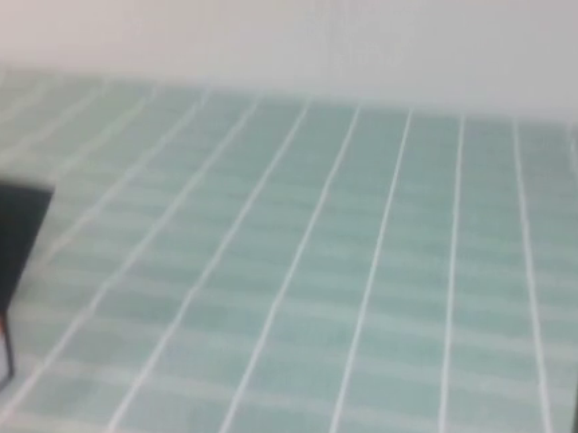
Question: Range to point (424, 406)?
1. 19.8 cm
2. 39.0 cm
Answer: 2. 39.0 cm

Question: In this picture, how far from the camera is point (70, 2)?
1. 80.7 cm
2. 52.5 cm
Answer: 1. 80.7 cm

Question: From this vantage point, how far off is point (287, 382)?
1. 40.3 cm
2. 67.2 cm
3. 112.1 cm
Answer: 1. 40.3 cm

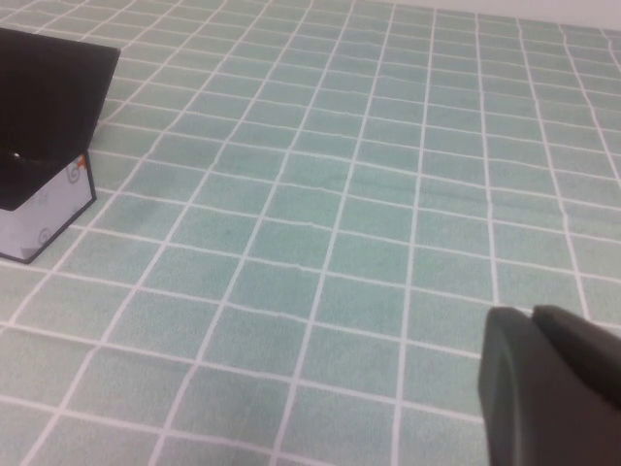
Question: Range to point (113, 335)?
1. 20.7 cm
2. 29.7 cm
3. 10.1 cm
4. 14.5 cm
Answer: 2. 29.7 cm

Question: In this picture, how far from the camera is point (51, 144)?
1. 35.1 cm
2. 76.4 cm
Answer: 1. 35.1 cm

Question: From this vantage point, how far off is point (219, 270)?
1. 5.1 cm
2. 34.0 cm
3. 18.1 cm
4. 9.6 cm
Answer: 2. 34.0 cm

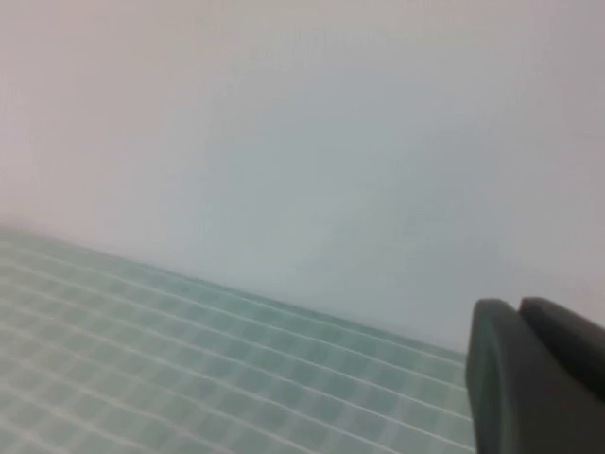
Question: Range to point (118, 321)?
1. 28.0 cm
2. 80.9 cm
3. 47.6 cm
Answer: 2. 80.9 cm

Question: In this picture, how far from the camera is point (324, 165)?
1. 37.0 cm
2. 66.5 cm
3. 119.6 cm
4. 215.0 cm
Answer: 2. 66.5 cm

Question: From this vantage point, how far off is point (581, 24)?
1. 16.6 cm
2. 9.8 cm
3. 28.0 cm
4. 47.5 cm
Answer: 4. 47.5 cm

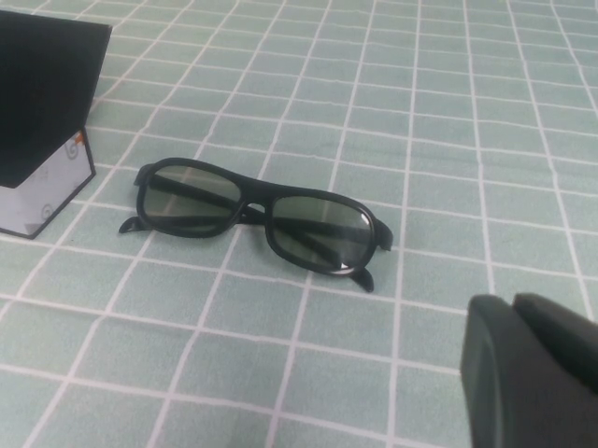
Question: Range to point (124, 42)?
1. 9.3 cm
2. 30.3 cm
3. 16.8 cm
4. 54.9 cm
Answer: 4. 54.9 cm

Question: In this picture, how far from the camera is point (314, 106)?
1. 46.5 cm
2. 22.4 cm
3. 96.8 cm
4. 201.2 cm
Answer: 1. 46.5 cm

Question: From this vantage point, how far off is point (563, 92)?
1. 86.1 cm
2. 49.9 cm
Answer: 2. 49.9 cm

